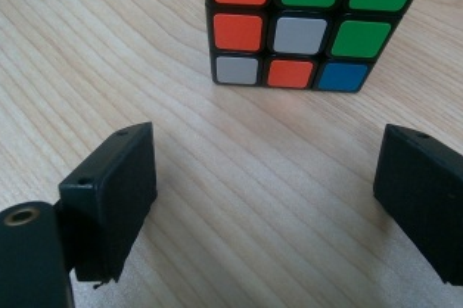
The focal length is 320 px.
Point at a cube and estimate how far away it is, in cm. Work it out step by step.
Position in the image: (313, 21)
Opposite edges: (207, 23), (398, 23)
Size in the image = 398 - 207 = 191 px
Actual size: about 5.5 cm
Depth = focal length * actual size / size in the image = 320 * 5.5 / 191 = 9.2 cm
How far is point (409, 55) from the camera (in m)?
0.13
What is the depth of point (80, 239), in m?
0.06
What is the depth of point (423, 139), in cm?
7.8
